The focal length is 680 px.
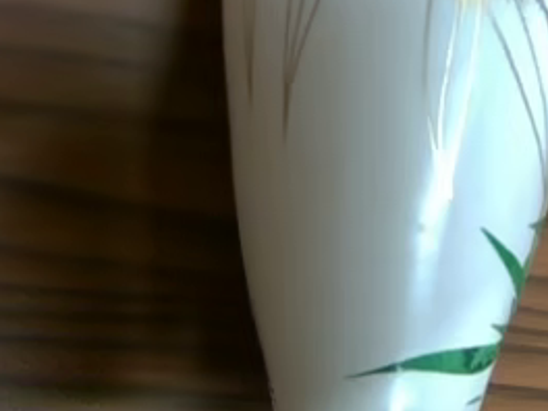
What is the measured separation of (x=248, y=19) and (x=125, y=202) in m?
0.040

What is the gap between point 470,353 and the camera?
0.079 m

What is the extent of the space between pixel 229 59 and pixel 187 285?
4.1cm

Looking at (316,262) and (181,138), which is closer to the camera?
(316,262)

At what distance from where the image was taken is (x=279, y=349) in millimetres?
82

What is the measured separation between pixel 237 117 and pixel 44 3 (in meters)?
0.039

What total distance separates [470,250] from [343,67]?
2.6cm

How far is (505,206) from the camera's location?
0.257ft

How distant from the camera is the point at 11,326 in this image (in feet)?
0.366

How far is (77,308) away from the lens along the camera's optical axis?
113 millimetres

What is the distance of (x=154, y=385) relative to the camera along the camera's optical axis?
0.116m

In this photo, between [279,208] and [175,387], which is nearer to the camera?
[279,208]

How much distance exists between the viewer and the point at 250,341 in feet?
0.388

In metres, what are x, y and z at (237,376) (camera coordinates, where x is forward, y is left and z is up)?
(0.118, 0.006, -0.030)

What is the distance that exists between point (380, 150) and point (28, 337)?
6.8cm

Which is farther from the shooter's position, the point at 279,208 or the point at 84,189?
the point at 84,189

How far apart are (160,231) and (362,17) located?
53 mm

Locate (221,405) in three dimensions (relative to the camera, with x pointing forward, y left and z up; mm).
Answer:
(119, 9, -35)

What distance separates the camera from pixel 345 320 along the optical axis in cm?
7.7

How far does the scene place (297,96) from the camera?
8.1 cm

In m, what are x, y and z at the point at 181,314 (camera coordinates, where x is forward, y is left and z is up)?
(0.116, 0.015, -0.019)
